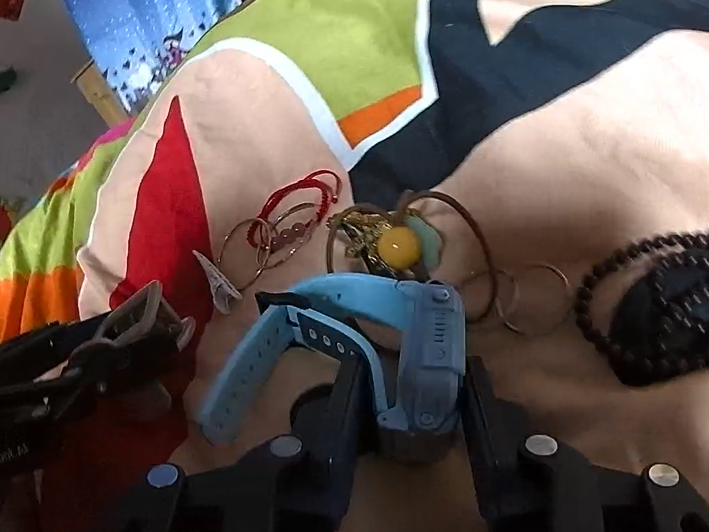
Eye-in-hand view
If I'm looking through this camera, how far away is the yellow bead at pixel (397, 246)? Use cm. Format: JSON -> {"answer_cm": 17.2}
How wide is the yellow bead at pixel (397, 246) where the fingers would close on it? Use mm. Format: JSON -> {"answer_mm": 18}
